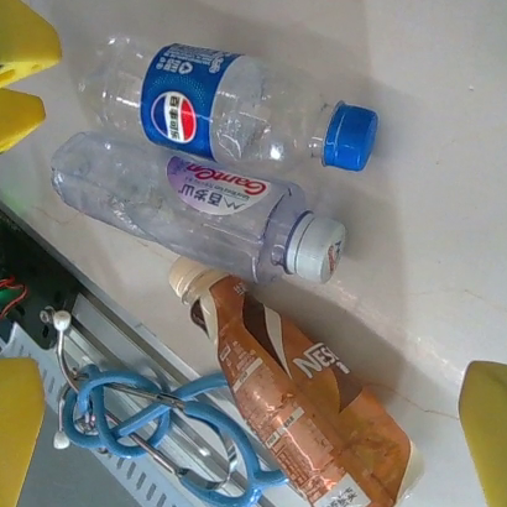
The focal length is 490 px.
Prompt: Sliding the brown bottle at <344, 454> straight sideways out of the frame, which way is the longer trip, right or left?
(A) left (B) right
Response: (A) left

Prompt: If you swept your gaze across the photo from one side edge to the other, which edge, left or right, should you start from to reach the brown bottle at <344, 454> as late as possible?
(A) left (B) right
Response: (A) left

